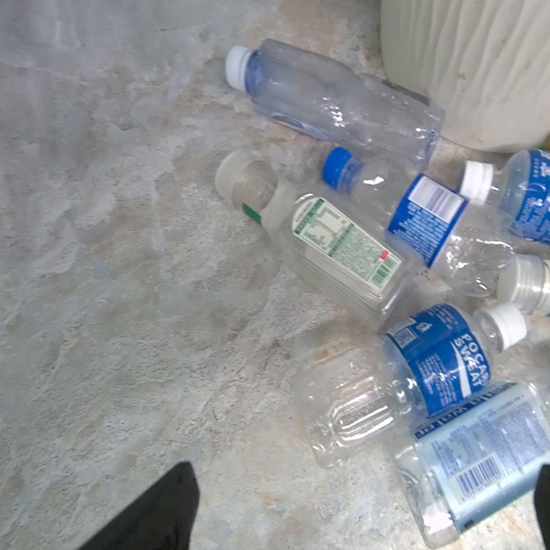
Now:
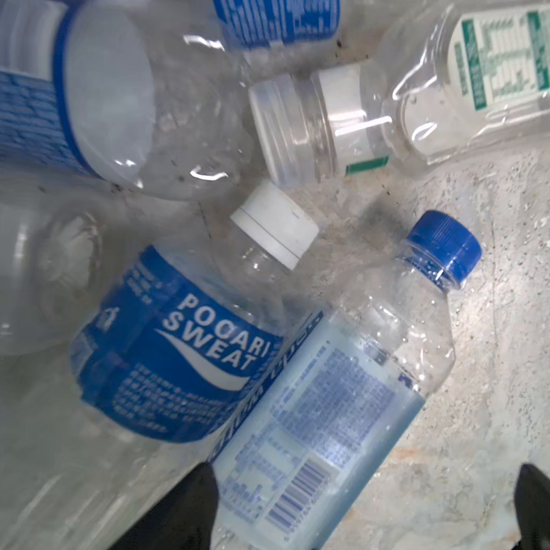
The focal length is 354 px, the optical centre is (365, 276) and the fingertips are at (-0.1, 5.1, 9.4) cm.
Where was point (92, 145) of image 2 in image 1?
[445, 251]
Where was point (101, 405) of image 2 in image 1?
[412, 364]
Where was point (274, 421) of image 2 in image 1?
[479, 423]
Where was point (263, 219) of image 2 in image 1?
[504, 316]
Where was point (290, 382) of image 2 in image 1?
[494, 407]
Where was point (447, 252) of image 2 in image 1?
out of view
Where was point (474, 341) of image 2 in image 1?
out of view
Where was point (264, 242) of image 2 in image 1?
[501, 327]
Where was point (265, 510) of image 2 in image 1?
[457, 473]
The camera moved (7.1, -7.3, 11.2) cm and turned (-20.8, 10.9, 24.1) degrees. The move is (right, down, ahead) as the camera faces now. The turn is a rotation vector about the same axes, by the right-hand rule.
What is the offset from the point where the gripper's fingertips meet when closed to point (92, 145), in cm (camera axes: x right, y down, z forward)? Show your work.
Same point in image 1: (445, 251)
Lens distortion: small
With the camera's turn undone = (445, 251) rotated by (20.8, -10.9, -24.1) degrees = (335, 98)
Parallax in x = 335 - 92 = 243 px
Pixels from centre = 335 - 365 = -30 px
Depth = (focal length × move right - pixels from centre × move ahead) / parallax = (354 × 7.1 - (-30) × 11.2) / 243 = (2513.4 - (-336)) / 243 = 2849.4 / 243 = 11.7 cm
Right of the camera ≈ -9.0 cm
Down from the camera ≈ -4.1 cm
From the fingertips = (right, down, depth) - fingertips = (-9.0, -4.1, 11.7) - (-0.1, 5.1, 9.4) = (-8.9, -9.2, 2.3) cm
Would the fingertips close on that exact spot? no
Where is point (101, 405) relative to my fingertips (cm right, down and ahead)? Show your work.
Same point in image 1: (412, 364)
Lens distortion: small
With the camera's turn undone = (412, 364) rotated by (20.8, -10.9, -24.1) degrees = (350, 224)
Parallax in x = 350 - 101 = 249 px
Pixels from centre = 350 - 365 = -15 px
Depth = (focal length × move right - pixels from centre × move ahead) / parallax = (354 × 7.1 - (-15) × 11.2) / 249 = (2513.4 - (-168)) / 249 = 2681.4 / 249 = 10.8 cm
Right of the camera ≈ -8.1 cm
Down from the camera ≈ 3.7 cm
From the fingertips = (right, down, depth) - fingertips = (-8.1, 3.7, 10.8) - (-0.1, 5.1, 9.4) = (-8.0, -1.4, 1.4) cm
Would the fingertips close on that exact spot? no
